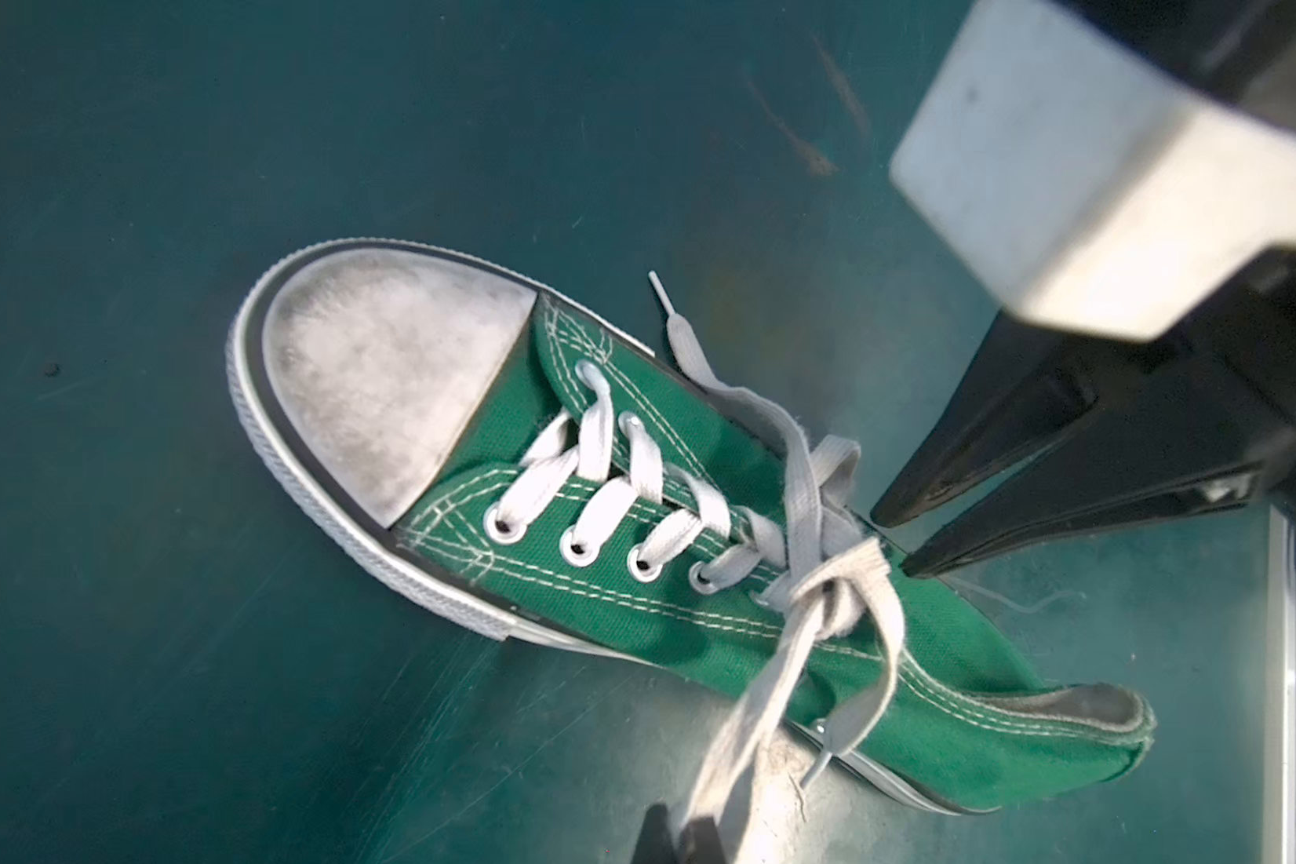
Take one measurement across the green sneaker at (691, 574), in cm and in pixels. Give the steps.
Actual span ~ 23.1 cm
Endpoints: (304, 250), (974, 811)
Span in the image = sqrt((974 - 304)**2 + (811 - 250)**2) = 874 px
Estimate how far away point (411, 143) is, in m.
0.17
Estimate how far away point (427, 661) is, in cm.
14.8
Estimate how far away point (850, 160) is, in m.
0.24
